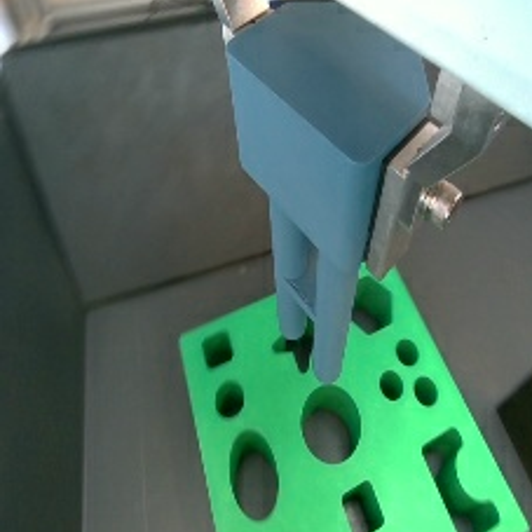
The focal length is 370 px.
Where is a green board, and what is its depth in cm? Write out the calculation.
Position in the image: (418, 476)
Endpoints: (204, 462), (465, 406)
Span in pixels = sqrt((465 - 204)**2 + (462 - 406)**2) = 267 px
Real span ~ 23.3 cm
Distance from the camera = focal length * real span / span in pixels = 370 * 23.3 / 267 = 32.3 cm
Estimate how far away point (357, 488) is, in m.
0.309
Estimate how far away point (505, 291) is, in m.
0.448
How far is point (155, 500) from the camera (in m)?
0.334
